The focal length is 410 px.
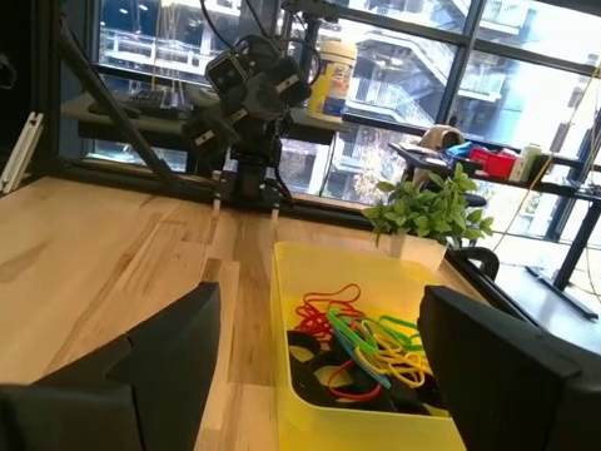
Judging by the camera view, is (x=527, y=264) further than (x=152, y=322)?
Yes

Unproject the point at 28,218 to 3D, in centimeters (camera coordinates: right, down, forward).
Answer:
(-37.0, -0.9, 53.4)

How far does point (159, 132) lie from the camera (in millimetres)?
1051

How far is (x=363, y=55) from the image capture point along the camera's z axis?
3.469 meters

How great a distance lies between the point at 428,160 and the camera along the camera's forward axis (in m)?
2.462

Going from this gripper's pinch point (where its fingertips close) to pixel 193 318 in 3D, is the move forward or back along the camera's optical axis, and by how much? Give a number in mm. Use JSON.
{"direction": "back", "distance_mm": 28}

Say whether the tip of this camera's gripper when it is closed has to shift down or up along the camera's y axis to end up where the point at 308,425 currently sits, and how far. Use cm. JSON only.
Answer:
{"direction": "down", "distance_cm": 10.7}

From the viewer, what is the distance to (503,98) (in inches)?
142.83

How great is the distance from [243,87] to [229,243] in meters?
0.225

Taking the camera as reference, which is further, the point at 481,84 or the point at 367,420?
the point at 481,84

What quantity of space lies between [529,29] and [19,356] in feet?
13.909

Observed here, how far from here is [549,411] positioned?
0.062 meters

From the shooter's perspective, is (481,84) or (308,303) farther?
(481,84)

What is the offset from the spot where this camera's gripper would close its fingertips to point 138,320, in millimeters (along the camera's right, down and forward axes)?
(-161, 71, 271)

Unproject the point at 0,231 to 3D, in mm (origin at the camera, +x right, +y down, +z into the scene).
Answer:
(-371, 7, 483)

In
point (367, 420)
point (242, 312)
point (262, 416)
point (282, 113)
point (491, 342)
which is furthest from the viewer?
point (282, 113)

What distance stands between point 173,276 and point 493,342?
44.3 centimetres

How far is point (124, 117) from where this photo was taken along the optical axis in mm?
710

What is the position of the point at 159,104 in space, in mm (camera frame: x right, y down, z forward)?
(-411, -352, 1165)

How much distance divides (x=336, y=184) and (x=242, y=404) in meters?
3.325

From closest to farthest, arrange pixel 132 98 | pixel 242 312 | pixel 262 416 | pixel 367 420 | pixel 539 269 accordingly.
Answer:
pixel 367 420 → pixel 262 416 → pixel 242 312 → pixel 132 98 → pixel 539 269

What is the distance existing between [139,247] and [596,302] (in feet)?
11.472

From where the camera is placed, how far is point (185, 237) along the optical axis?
1.916 feet

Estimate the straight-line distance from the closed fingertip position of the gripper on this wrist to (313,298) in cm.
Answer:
38.0

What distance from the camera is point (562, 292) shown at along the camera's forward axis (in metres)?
3.056

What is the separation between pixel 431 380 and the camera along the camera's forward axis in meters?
0.368

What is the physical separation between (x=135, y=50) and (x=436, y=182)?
3.492 metres
